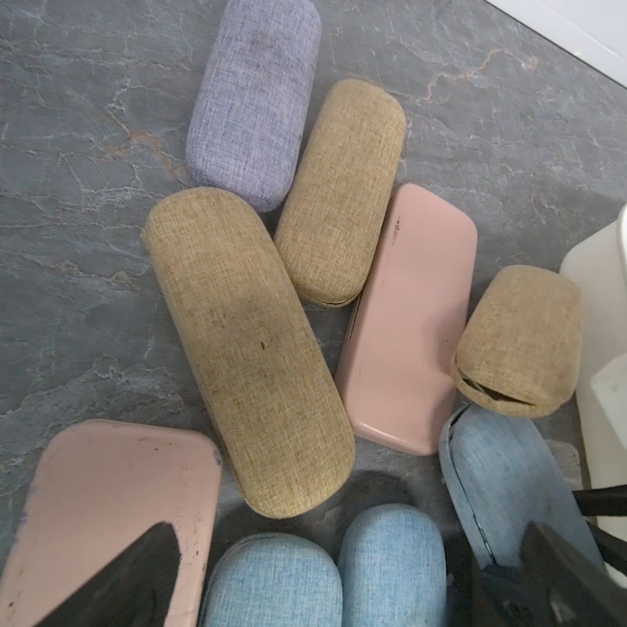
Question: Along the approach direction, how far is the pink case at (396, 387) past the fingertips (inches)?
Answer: 4 inches from the fingertips.

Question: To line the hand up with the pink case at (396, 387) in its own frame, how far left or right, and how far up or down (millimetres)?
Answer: Move 25 millimetres to the right and 33 millimetres down.

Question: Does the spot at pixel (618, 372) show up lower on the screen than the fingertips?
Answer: No.

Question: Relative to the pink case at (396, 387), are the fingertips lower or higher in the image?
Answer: The fingertips are lower in the image.

